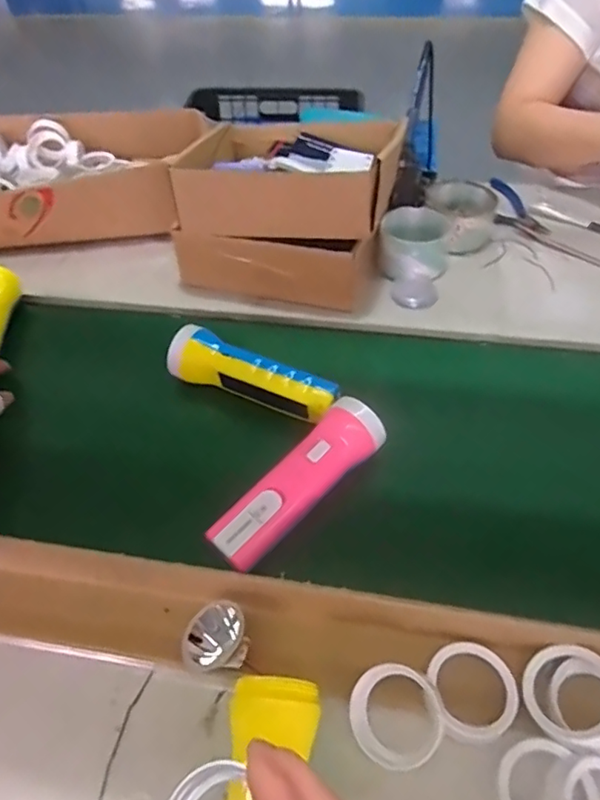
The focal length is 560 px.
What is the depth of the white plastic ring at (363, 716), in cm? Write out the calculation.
Edge pixels: (394, 663), (394, 772)
Real span ≈ 6.5 cm
Apparent span = 772 - 663 = 109 px
Depth = focal length · real span / apparent span = 560 · 6.5 / 109 = 33.4 cm
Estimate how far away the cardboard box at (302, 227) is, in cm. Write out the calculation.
Edge pixels: (169, 173), (396, 173)
Real span ≈ 25.3 cm
Apparent span = 396 - 169 = 227 px
Depth = focal length · real span / apparent span = 560 · 25.3 / 227 = 62.4 cm
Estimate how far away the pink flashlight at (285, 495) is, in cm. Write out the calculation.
Edge pixels: (224, 558), (372, 410)
Real span ≈ 16.5 cm
Apparent span = √((372 - 224)² + (558 - 410)²) = 209 px
Depth = focal length · real span / apparent span = 560 · 16.5 / 209 = 44.2 cm
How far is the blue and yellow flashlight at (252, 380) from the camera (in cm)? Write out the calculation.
Edge pixels: (169, 343), (327, 410)
Real span ≈ 15.8 cm
Apparent span = √((327 - 169)² + (410 - 343)²) = 172 px
Depth = focal length · real span / apparent span = 560 · 15.8 / 172 = 51.4 cm
